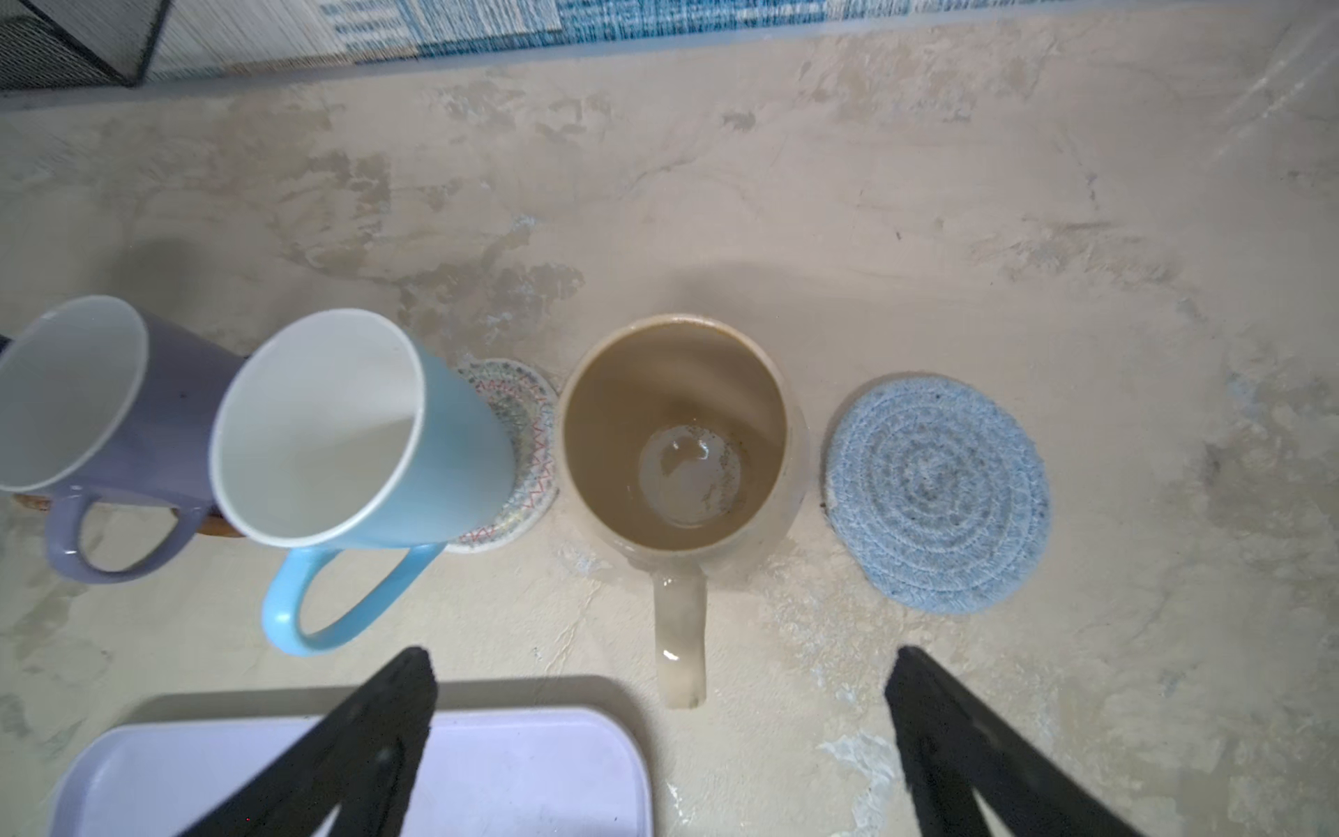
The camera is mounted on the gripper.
For the pale blue coaster near (x=936, y=492), is its width over 25 cm?
1) Yes 2) No
=> 2
Let me know the depth of the light blue cup.
1) 15.9 cm 2) 24.3 cm
=> 1
